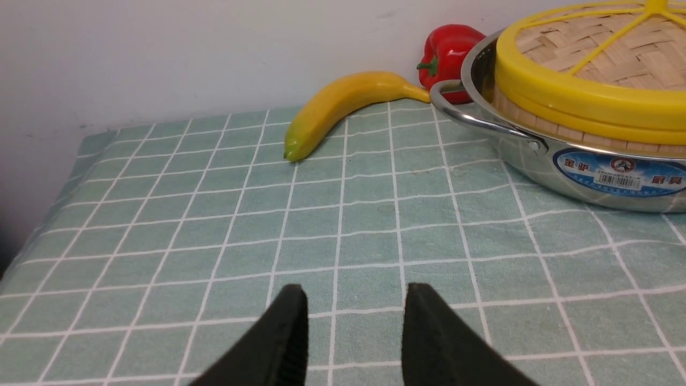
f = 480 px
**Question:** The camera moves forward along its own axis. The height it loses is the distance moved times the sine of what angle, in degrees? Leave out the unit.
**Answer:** 36

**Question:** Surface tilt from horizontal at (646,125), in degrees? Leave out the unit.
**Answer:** 85

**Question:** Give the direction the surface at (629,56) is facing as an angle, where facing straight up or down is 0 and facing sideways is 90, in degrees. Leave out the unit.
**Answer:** 8

